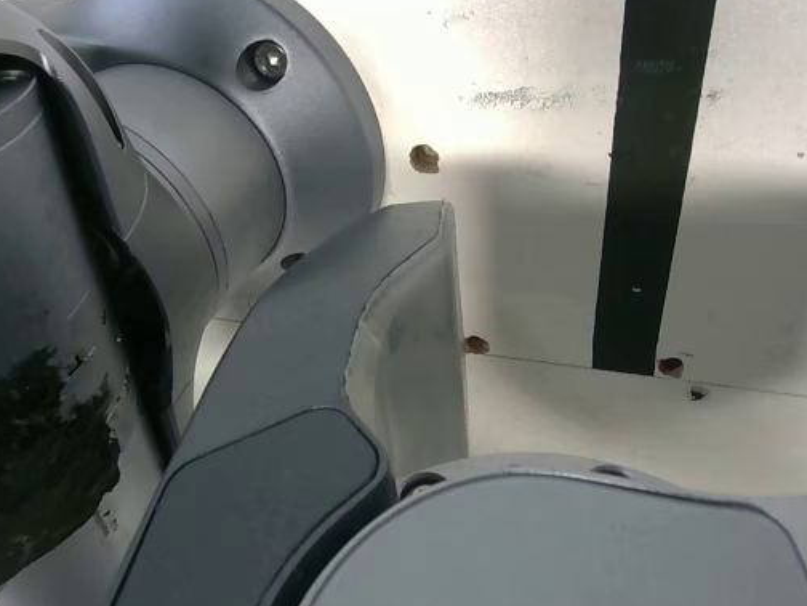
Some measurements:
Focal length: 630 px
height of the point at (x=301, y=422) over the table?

Its height is 0.116 meters.

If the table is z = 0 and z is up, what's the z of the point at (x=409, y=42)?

It's 0.000 meters up.

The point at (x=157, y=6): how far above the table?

Its height is 0.016 meters.

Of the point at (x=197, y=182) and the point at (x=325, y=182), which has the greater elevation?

The point at (x=197, y=182) is higher.

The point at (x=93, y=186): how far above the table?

It's 0.084 meters up.

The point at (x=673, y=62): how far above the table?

Its height is 0.000 meters.

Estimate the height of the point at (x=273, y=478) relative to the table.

Its height is 0.124 meters.

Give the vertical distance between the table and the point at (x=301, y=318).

Its height is 0.099 meters.

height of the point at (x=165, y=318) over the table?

It's 0.080 meters up.

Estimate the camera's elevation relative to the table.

It's 0.160 meters up.

